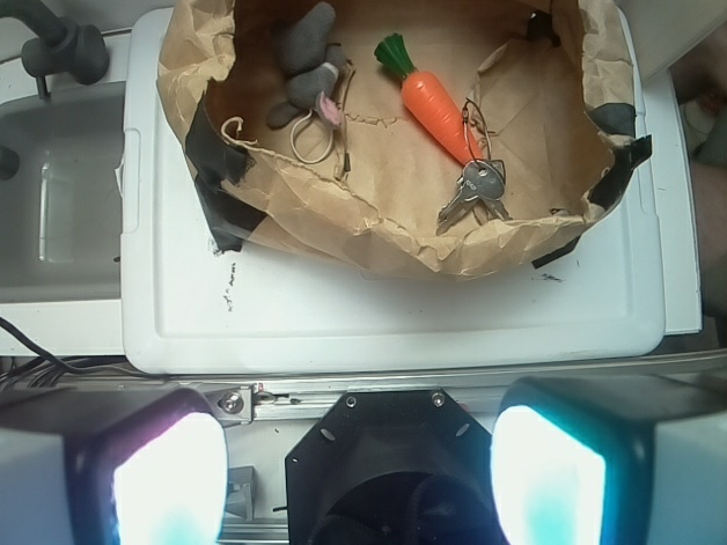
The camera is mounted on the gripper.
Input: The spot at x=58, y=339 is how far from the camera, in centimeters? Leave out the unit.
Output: 28.1
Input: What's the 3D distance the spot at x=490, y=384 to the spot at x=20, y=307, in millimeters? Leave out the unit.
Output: 383
